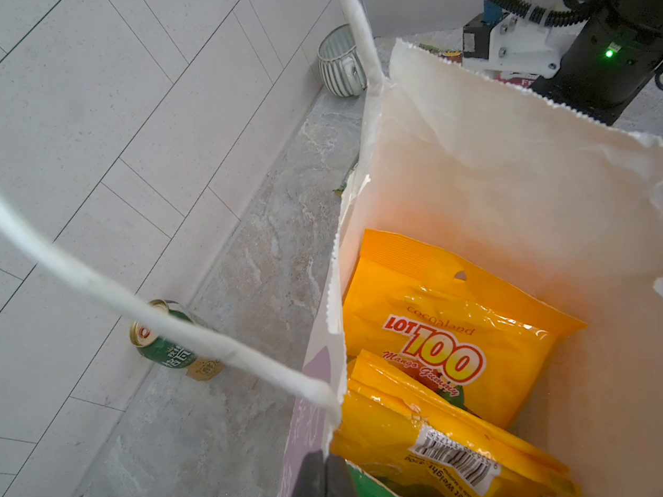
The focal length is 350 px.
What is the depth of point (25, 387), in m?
0.432
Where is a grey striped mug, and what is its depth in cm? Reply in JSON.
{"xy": [340, 64], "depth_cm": 59.8}
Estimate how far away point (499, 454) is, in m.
0.201
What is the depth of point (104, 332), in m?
0.493
